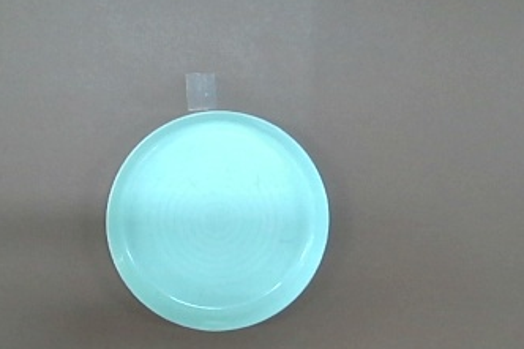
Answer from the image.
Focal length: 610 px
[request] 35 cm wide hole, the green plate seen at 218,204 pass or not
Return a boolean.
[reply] true
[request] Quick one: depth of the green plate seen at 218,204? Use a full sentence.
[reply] In this image, the depth of the green plate seen at 218,204 is roughly 0.517 m.
